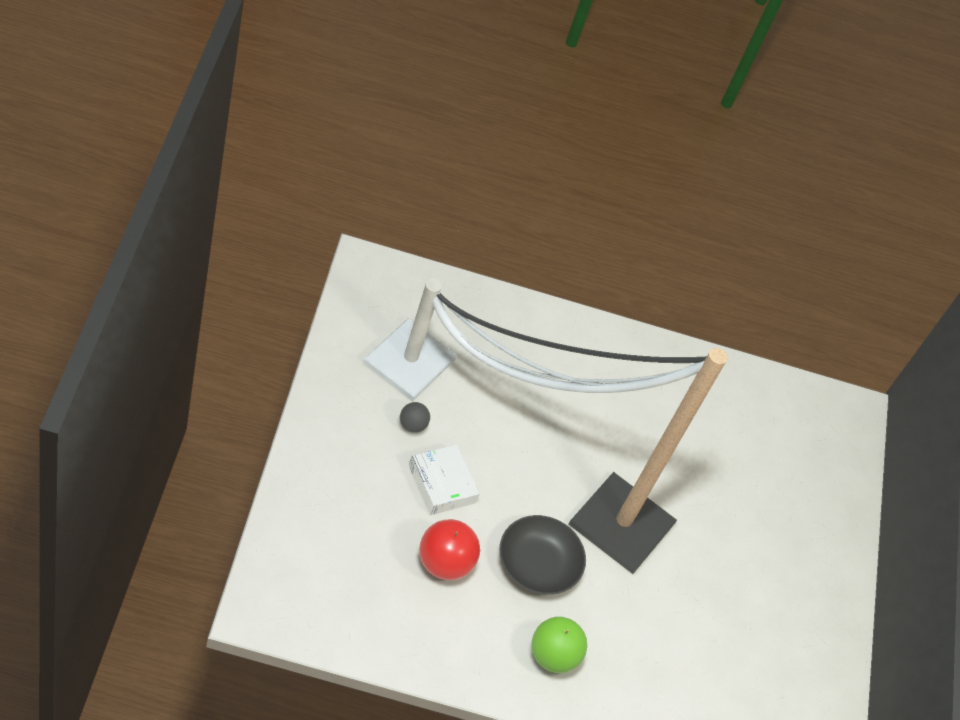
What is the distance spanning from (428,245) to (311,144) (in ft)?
1.112

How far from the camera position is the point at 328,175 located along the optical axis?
3487 millimetres

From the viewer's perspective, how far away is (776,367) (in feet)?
8.425

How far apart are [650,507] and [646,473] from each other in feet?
0.480

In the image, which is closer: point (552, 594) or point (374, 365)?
point (552, 594)

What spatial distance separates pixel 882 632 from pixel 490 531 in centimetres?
55.0

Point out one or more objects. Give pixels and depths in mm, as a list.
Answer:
- bowl (542, 554): 2292 mm
- box (443, 479): 2298 mm

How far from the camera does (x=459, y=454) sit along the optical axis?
2.326 meters

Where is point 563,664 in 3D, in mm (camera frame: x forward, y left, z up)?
(2157, -106, -388)

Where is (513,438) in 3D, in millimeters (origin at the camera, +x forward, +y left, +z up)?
(2393, -47, -111)

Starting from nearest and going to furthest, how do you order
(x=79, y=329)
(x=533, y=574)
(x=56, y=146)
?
(x=533, y=574) → (x=79, y=329) → (x=56, y=146)

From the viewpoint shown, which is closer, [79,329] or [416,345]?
[416,345]

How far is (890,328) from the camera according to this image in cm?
357.6

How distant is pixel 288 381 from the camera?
10.437 ft

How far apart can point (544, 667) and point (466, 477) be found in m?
0.289

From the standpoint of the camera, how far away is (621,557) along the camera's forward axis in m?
2.302

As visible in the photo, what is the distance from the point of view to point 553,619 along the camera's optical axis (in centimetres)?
217.9

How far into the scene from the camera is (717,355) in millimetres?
2016
